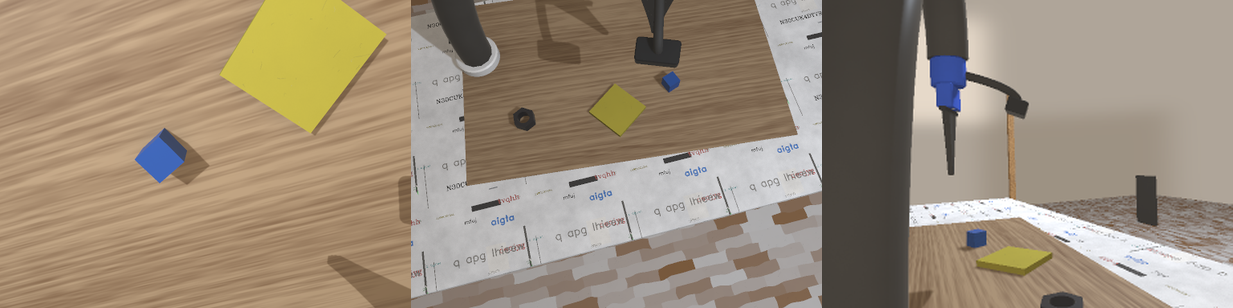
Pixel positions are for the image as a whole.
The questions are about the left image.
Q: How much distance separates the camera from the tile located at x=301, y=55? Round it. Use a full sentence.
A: From the viewpoint of this photo, the tile located at x=301, y=55 is 8 in away.
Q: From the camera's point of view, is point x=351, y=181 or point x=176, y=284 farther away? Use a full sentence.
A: Looking at point x=176, y=284 and point x=351, y=181, the one further back is point x=176, y=284.
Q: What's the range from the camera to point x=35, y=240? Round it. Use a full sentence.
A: The image puts point x=35, y=240 at a depth of 11 in.
